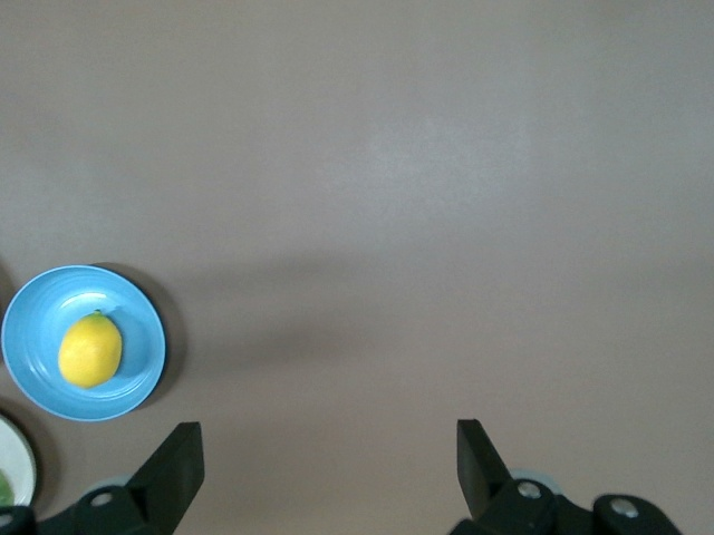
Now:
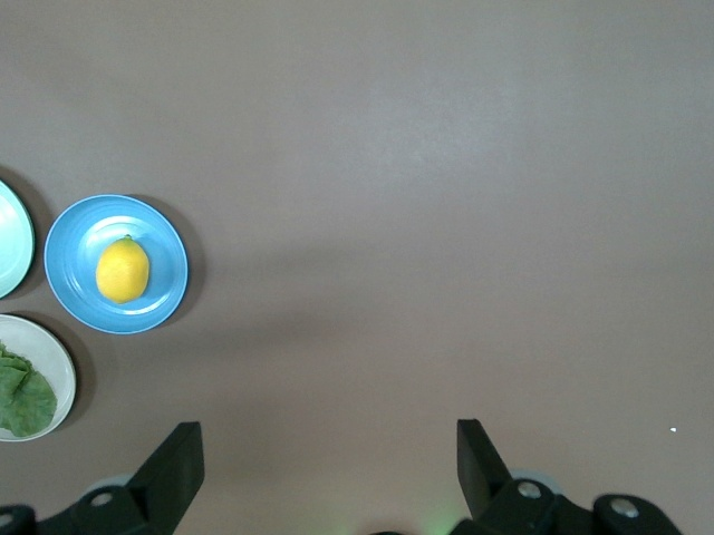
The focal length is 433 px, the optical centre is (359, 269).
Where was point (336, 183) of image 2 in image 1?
[331, 245]
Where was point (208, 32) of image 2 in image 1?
[186, 84]
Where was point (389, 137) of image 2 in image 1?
[390, 193]
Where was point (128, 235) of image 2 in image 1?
[98, 310]
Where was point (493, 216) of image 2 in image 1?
[510, 277]
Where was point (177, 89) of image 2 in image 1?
[153, 147]
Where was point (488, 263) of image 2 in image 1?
[505, 329]
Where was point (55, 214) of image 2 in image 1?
[15, 289]
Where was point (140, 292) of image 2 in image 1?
[110, 374]
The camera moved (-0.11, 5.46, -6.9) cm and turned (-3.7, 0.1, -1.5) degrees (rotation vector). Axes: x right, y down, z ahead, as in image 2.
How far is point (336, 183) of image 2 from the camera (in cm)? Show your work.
Same point in image 1: (331, 245)
Lens distortion: small
Without the rotation = (331, 245) rotated by (3.7, -0.1, 1.5) degrees = (331, 216)
Disparity in y = 216 − 183 = 33 px
Pixels from centre = 216 − 269 = -53 px
Depth = (focal length × move down − pixels from centre × move ahead) / disparity = (433 × 5.46 − (-53) × (-6.9)) / 33 = (2364.18 − 365.7) / 33 = 1998.48 / 33 = 60.6 cm
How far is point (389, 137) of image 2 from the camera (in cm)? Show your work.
Same point in image 1: (390, 193)
Lens distortion: small
Without the rotation = (390, 193) rotated by (3.7, -0.1, 1.5) degrees = (392, 165)
Disparity in y = 165 − 137 = 28 px
Pixels from centre = 165 − 269 = -104 px
Depth = (focal length × move down − pixels from centre × move ahead) / disparity = (433 × 5.46 − (-104) × (-6.9)) / 28 = (2364.18 − 717.6) / 28 = 1646.58 / 28 = 58.8 cm
